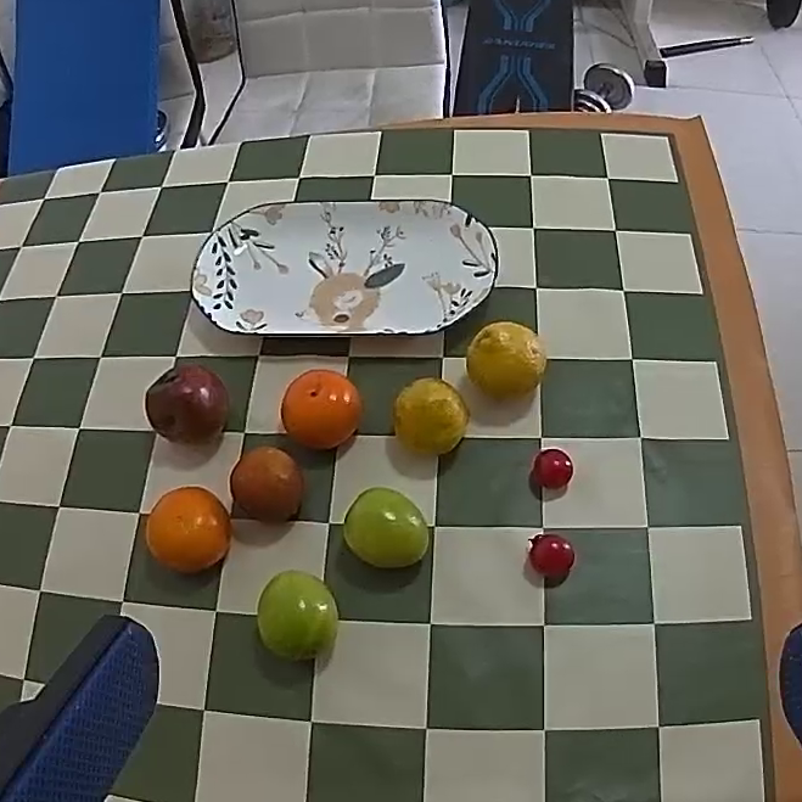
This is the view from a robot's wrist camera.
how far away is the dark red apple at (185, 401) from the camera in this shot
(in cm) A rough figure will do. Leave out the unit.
55
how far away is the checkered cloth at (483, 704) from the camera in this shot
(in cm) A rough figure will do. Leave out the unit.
49
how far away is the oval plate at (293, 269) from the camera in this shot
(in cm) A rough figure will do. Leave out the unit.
67
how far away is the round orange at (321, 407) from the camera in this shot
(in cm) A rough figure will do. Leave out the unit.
56
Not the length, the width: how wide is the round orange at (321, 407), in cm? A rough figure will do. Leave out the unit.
6
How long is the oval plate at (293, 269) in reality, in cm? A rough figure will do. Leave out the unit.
28
